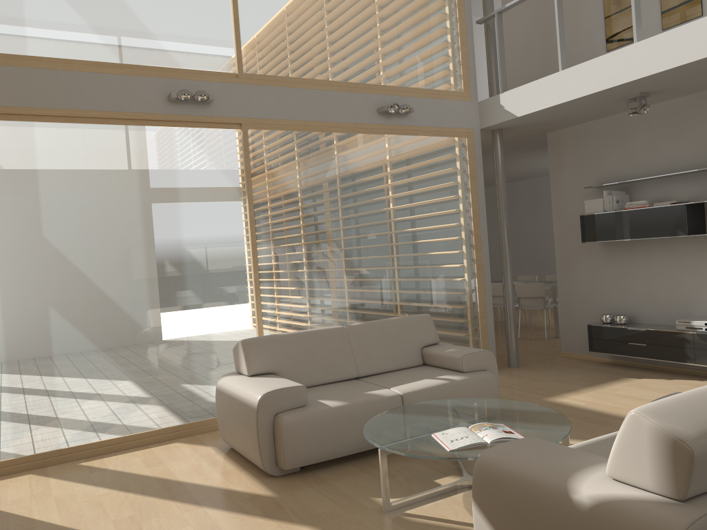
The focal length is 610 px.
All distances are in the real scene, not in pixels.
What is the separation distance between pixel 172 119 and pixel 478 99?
6.88 m

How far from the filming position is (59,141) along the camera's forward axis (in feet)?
15.5

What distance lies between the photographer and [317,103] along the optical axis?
229 inches

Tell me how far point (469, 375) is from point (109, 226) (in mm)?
3071

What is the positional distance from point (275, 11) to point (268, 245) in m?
2.15

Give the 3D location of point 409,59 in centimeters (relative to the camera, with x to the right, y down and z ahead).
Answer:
(58, -214, 634)

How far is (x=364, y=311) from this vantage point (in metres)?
6.01

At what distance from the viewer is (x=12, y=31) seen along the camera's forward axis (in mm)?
4578

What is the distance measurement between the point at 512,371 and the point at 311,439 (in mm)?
3428

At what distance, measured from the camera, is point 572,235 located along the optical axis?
718cm

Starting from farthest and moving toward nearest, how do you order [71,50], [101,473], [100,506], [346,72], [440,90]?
[440,90] > [346,72] > [71,50] > [101,473] > [100,506]

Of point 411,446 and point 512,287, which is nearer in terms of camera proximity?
point 411,446

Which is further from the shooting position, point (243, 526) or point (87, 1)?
point (87, 1)

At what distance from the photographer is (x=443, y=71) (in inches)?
259

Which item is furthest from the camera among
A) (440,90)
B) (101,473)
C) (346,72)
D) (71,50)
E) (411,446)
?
(440,90)

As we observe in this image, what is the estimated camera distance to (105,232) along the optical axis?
487cm

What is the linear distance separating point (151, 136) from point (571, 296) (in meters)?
4.99

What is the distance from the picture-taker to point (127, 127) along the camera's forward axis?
196 inches

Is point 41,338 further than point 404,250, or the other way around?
point 404,250

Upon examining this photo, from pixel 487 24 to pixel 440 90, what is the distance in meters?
1.05

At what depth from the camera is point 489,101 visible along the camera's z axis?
262 inches

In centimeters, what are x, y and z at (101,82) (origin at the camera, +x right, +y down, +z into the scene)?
(-200, -145, 485)

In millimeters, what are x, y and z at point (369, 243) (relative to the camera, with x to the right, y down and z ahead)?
(161, -208, 6060)
